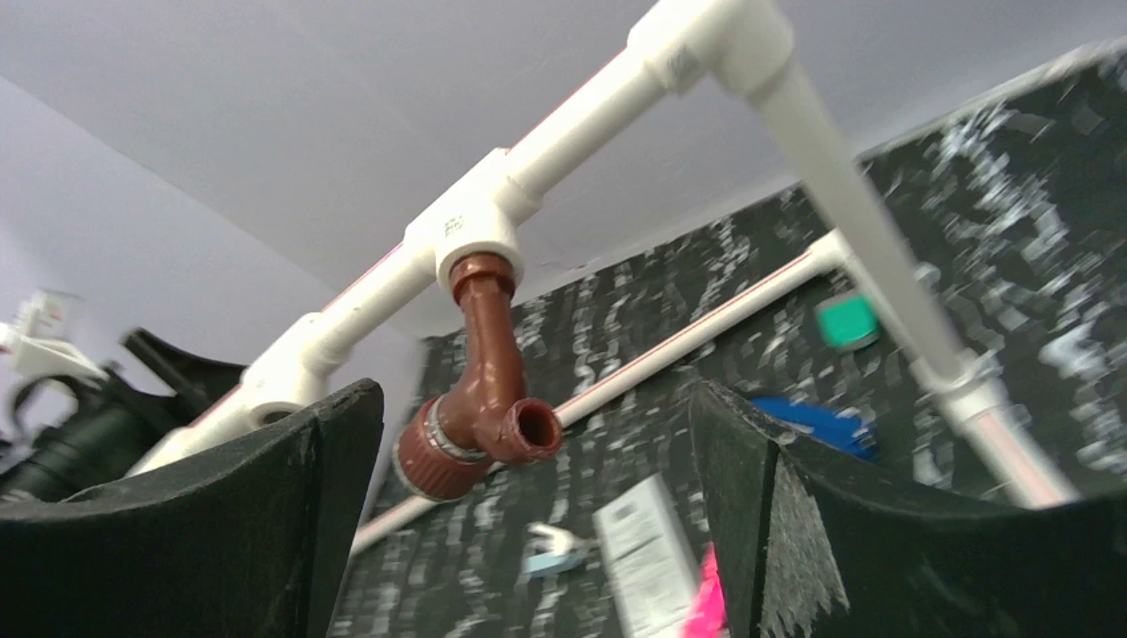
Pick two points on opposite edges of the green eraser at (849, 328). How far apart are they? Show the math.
Physical span ~ 5.2 cm
Opposite edges: (837, 297), (858, 349)
Apparent span = sqrt((858 - 837)**2 + (349 - 297)**2) = 56 px
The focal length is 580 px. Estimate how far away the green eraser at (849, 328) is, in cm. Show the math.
Depth = focal length * physical span / apparent span = 580 * 5.2 / 56 = 53.9 cm
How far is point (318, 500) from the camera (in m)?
0.11
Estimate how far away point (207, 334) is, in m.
0.83
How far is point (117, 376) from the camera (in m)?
0.41
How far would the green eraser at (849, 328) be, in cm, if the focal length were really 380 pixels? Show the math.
Depth = focal length * physical span / apparent span = 380 * 5.2 / 56 = 35.3 cm
